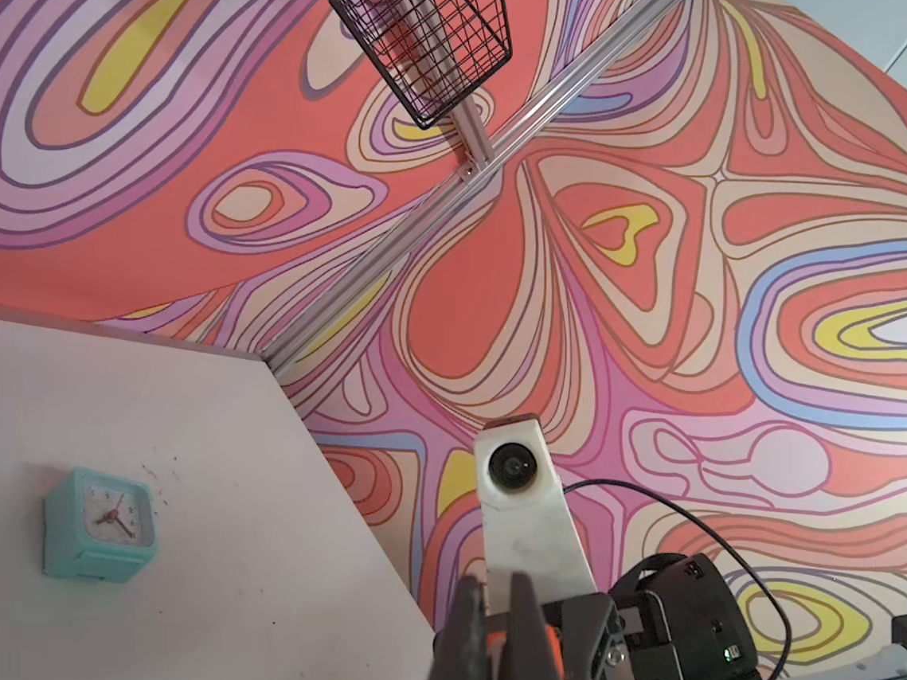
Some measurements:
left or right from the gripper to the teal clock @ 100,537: left
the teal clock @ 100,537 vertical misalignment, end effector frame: 20.1 cm down
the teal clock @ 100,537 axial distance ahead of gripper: 19.6 cm
